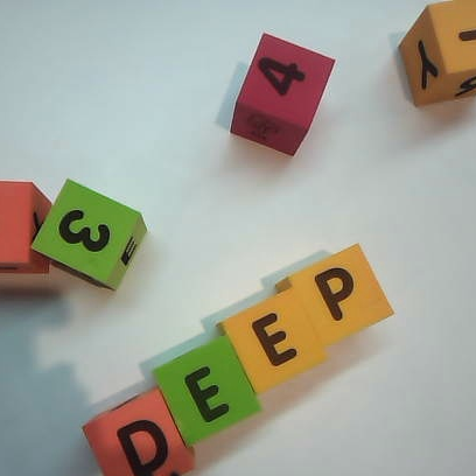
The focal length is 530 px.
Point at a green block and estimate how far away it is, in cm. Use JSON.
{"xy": [90, 232], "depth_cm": 32.5}
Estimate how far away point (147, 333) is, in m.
0.37
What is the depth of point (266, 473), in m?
0.36
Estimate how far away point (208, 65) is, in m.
0.39
